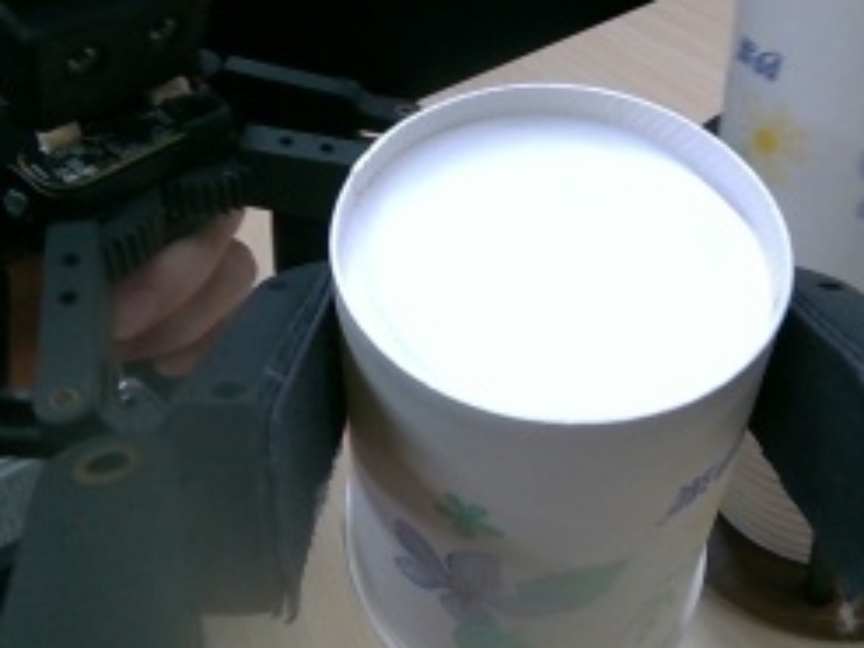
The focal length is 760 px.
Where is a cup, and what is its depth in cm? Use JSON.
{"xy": [564, 260], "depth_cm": 8.7}
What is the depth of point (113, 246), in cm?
15.9
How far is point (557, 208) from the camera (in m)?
0.092
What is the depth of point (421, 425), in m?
0.078
